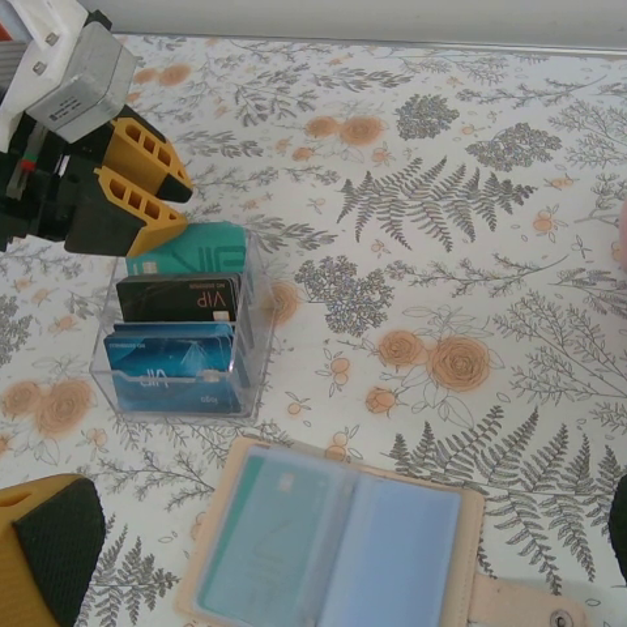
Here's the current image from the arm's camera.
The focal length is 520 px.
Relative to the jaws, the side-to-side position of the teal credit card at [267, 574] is 0.05 meters left.
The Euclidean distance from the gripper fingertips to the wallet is 0.22 meters.
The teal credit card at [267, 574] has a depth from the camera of 0.29 meters.
